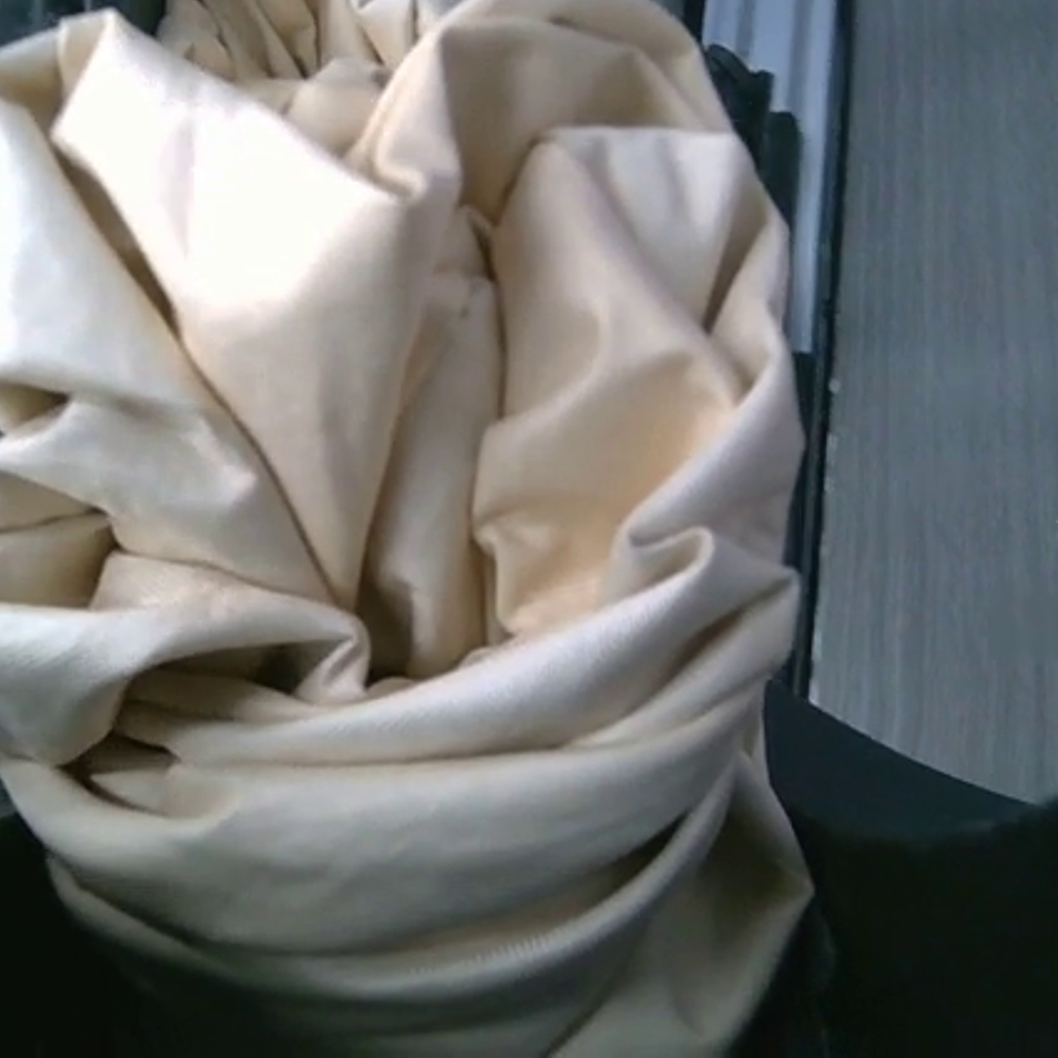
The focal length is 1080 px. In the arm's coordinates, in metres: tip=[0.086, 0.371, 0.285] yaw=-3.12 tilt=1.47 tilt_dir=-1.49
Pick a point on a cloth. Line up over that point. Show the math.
Cloth: pixel (347, 621)
Going straight down, the gripper lands at: (862, 911)
Error right in the picture ≈ 0.033 m (as if seen from straight overhead; perspective puts the point's pixel left of the landing spot)
Error up in the picture ≈ -0.040 m (as if seen from straight overhead; perspective puts the point's pixel above the landing spot)
Picture right, in the arm's axes = (cos(yaw), sin(yaw)) = (cos(-3.12), sin(-3.12)) = (-1.000, -0.022)
Picture up, in the arm's axes = (-sin(yaw), cos(yaw)) = (0.022, -1.000)
Move = error right · picture right + error up · picture up = 0.033 · (-1.000, -0.022) + (-0.040) · (0.022, -1.000) = (-0.034, 0.039) m
Goal = tip + move = (0.086, 0.371) + (-0.034, 0.039) = (0.052, 0.410) m
Distance to move = √((-0.034)² + 0.039²) = 0.052 m
Lined up before moving (within 0.02 m)? 0.052 ≥ 0.02, so no
